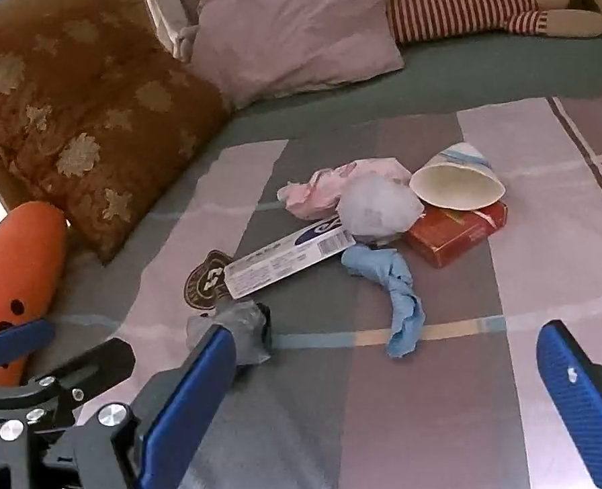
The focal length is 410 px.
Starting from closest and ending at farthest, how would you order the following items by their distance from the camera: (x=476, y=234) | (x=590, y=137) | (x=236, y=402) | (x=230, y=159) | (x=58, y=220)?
1. (x=236, y=402)
2. (x=476, y=234)
3. (x=590, y=137)
4. (x=58, y=220)
5. (x=230, y=159)

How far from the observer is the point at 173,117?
2.193 feet

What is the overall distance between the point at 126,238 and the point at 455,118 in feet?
1.72

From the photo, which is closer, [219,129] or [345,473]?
[345,473]

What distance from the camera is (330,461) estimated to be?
0.26 m

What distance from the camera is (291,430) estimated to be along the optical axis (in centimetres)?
28.7

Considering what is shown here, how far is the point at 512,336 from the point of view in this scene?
28.0 cm

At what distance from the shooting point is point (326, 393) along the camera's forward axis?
302mm

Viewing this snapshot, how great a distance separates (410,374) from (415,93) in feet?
1.80

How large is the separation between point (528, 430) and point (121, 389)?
0.35 metres

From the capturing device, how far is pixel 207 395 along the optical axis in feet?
0.34

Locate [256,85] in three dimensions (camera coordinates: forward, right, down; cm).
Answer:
(84.6, -10.6, -33.7)

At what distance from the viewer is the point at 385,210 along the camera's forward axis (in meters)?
0.36

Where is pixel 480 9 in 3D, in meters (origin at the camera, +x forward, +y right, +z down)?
(0.830, 0.419, -0.585)

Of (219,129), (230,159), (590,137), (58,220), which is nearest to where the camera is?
(590,137)

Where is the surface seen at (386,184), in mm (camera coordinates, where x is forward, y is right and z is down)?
(364, 76, -54)

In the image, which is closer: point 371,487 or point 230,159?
point 371,487

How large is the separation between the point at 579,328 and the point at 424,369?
125 millimetres

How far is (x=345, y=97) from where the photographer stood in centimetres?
76.0

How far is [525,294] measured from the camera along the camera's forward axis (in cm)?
30.3

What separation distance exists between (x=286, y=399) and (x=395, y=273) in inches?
5.51

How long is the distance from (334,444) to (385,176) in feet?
0.86

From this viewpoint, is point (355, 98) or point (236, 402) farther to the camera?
point (355, 98)
